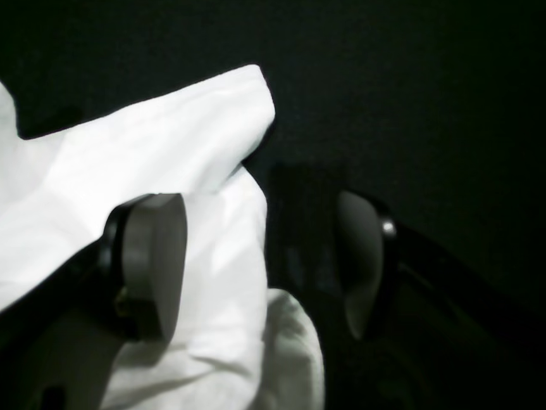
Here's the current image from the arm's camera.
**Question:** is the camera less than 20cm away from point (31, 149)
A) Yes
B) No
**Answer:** A

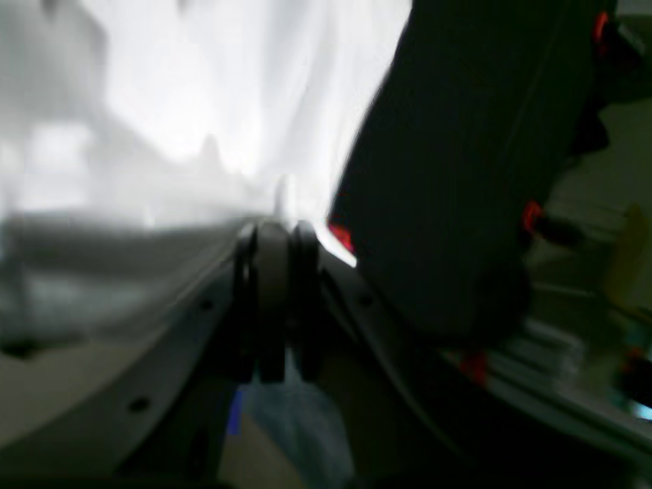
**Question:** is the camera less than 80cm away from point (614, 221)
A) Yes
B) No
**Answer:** B

